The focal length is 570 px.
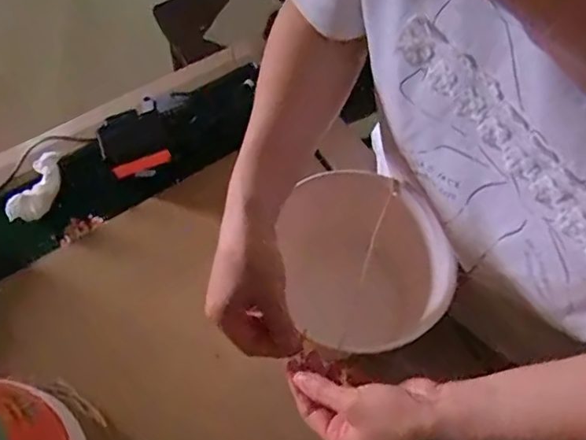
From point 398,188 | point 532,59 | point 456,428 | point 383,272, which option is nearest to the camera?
point 532,59

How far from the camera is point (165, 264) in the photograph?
0.673 meters

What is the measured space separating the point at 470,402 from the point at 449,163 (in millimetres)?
164

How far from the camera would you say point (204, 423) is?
2.021 ft

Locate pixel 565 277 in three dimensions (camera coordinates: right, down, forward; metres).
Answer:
(0.171, 0.036, 0.379)

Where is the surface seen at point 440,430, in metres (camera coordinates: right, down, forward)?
(0.097, 0.140, 0.396)

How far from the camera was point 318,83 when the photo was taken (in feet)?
1.492

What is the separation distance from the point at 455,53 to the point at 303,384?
0.264m

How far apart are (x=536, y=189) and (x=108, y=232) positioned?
0.471 metres

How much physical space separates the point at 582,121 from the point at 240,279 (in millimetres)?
239

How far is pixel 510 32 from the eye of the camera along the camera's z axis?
30.7 centimetres

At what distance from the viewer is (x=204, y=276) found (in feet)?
2.227

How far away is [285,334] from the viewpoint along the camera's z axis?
0.453m

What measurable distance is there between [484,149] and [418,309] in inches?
10.32

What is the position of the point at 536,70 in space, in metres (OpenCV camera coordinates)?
(0.127, -0.078, 0.310)

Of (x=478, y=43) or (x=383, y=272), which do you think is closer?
(x=478, y=43)

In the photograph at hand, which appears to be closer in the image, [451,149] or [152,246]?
[451,149]

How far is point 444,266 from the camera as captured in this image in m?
0.509

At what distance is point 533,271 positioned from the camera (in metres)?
0.408

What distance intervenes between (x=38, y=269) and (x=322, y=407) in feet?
1.195

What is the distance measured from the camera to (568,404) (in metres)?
0.395

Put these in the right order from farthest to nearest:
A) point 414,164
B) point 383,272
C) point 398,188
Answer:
1. point 383,272
2. point 398,188
3. point 414,164

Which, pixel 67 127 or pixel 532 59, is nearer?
pixel 532 59
